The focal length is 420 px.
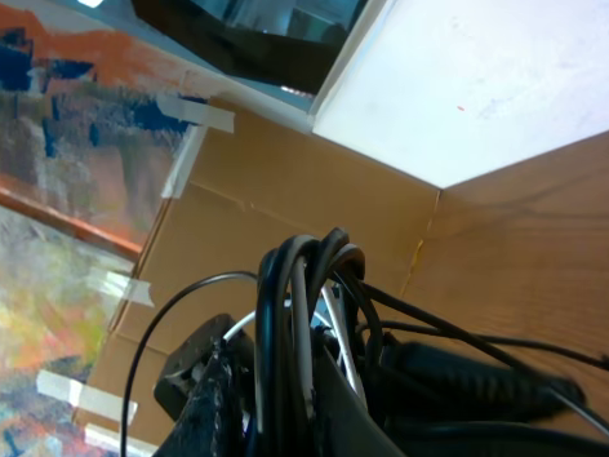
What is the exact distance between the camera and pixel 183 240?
939mm

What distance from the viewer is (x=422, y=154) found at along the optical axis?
91.2 centimetres

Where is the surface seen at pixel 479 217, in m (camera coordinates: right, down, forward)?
(0.331, -0.021, 0.841)

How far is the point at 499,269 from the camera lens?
71.8 centimetres

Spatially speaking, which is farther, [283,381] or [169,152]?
[169,152]

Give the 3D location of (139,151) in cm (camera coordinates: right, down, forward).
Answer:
(-38.4, -17.9, 93.9)

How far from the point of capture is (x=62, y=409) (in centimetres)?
86.9

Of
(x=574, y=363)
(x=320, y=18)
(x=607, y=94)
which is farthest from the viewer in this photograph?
(x=320, y=18)

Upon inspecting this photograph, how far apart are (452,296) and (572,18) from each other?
0.491m

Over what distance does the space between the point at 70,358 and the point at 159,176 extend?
45.5cm

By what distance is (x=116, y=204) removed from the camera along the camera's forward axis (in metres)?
0.922

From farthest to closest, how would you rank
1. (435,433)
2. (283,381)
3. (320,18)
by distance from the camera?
(320,18) > (435,433) > (283,381)

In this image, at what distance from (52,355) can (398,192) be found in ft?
2.893

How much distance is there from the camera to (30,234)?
0.883 meters

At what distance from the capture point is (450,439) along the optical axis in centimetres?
19.5

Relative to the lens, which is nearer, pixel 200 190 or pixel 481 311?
pixel 481 311

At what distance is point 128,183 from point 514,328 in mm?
803

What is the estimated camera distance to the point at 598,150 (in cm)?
62.4

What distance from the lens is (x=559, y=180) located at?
672 mm

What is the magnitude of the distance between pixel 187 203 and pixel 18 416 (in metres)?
0.598

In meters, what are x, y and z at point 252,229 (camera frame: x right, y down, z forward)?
(-0.124, 0.001, 0.970)

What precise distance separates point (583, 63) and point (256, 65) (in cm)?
62.5

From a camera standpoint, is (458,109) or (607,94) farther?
(458,109)
